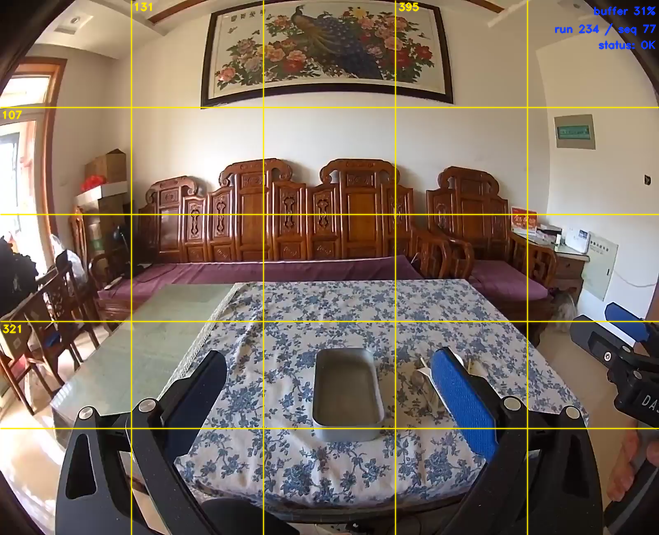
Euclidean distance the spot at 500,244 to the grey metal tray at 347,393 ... 1.72 m
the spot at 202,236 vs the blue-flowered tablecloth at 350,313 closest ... The blue-flowered tablecloth at 350,313
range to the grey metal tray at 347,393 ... 0.49 m
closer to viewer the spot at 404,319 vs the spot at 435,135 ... The spot at 404,319
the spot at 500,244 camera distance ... 1.57 m
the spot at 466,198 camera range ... 1.54 m
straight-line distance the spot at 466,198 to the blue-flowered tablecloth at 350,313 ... 1.36 m
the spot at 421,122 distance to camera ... 1.42 m
